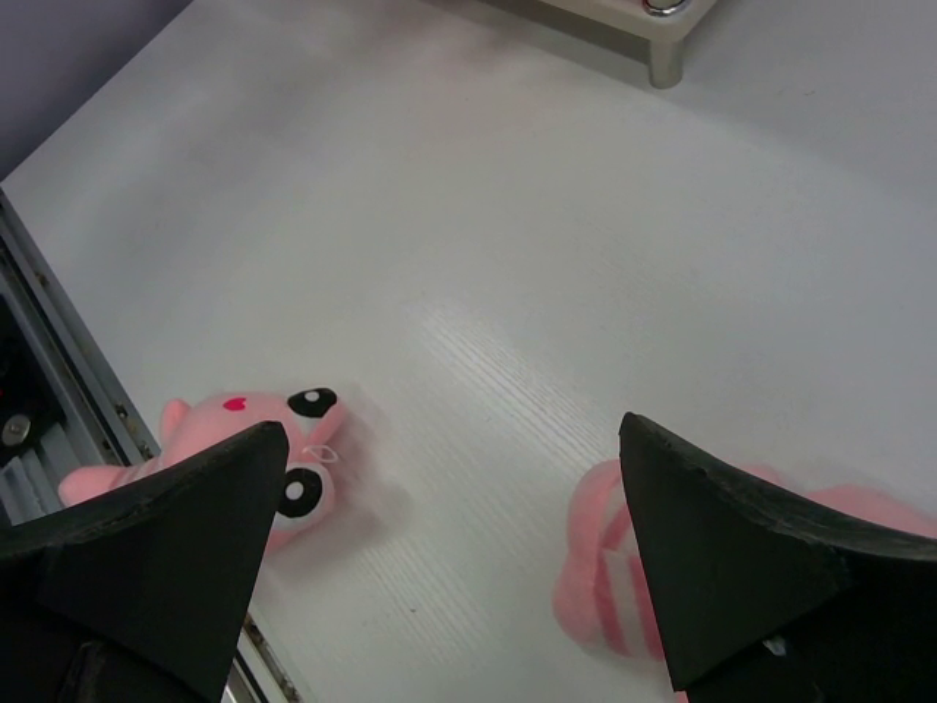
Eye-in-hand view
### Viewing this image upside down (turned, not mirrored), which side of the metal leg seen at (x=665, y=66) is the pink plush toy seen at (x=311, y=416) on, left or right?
right

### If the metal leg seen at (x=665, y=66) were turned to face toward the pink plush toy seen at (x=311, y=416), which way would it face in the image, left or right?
left

